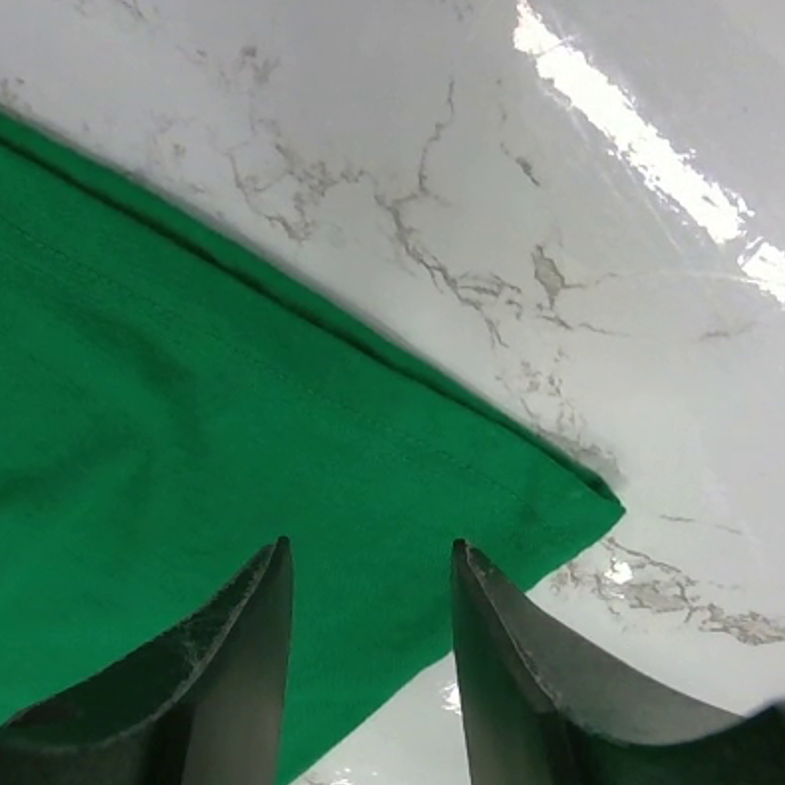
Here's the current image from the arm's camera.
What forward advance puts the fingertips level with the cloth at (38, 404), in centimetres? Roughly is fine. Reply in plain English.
The fingertips would draw level with the cloth after a forward move of 5 centimetres.
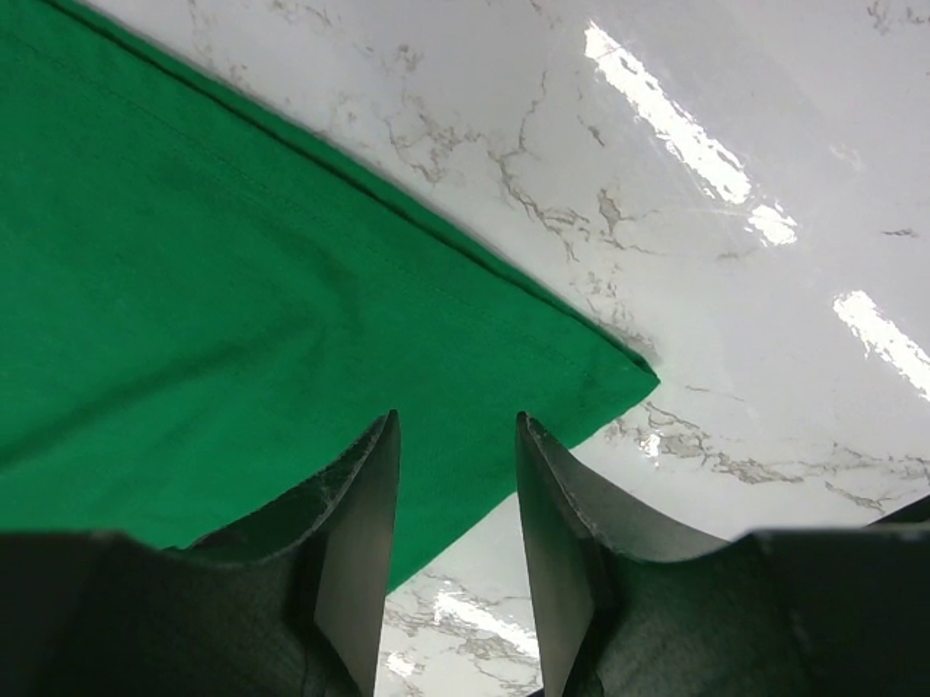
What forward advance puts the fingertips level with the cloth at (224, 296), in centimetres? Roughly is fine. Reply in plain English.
The fingertips would draw level with the cloth after a forward move of 6 centimetres.
